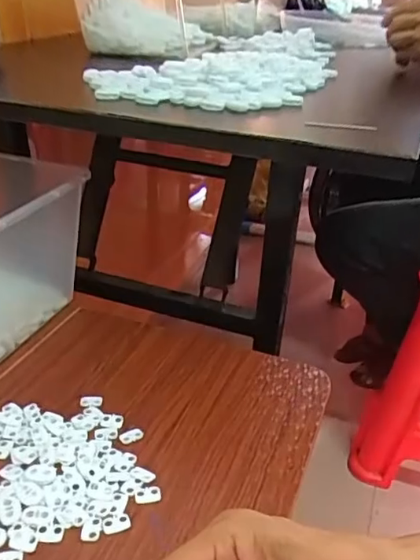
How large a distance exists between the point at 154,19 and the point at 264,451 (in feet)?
2.335

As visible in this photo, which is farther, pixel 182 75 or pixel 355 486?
pixel 355 486

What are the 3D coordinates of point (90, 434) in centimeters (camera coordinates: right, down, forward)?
(-9.8, 12.7, 42.5)

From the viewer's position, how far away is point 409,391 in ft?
3.218

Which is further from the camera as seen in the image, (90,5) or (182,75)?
(90,5)

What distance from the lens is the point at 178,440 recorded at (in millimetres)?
429

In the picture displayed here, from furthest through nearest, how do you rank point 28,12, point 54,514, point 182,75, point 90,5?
point 28,12, point 90,5, point 182,75, point 54,514

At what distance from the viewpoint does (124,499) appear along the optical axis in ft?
1.214

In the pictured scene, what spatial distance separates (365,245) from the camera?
0.803 meters

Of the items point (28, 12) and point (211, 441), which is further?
point (28, 12)

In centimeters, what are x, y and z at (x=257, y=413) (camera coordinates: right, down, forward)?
(4.3, 12.0, 46.3)

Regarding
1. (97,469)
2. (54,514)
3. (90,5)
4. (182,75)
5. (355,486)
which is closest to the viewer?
(54,514)

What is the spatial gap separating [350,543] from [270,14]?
109.5cm

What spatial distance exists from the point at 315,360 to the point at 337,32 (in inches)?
33.45

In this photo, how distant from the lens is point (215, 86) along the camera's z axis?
0.535m

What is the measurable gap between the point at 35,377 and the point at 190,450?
165 millimetres

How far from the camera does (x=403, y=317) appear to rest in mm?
1006

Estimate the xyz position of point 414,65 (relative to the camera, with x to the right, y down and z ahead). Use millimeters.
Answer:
(265, -274, 718)

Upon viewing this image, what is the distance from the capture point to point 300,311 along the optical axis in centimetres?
159.9

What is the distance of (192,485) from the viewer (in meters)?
0.385

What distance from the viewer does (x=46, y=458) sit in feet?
1.310

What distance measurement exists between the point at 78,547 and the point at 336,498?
774mm

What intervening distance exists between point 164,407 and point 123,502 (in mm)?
107
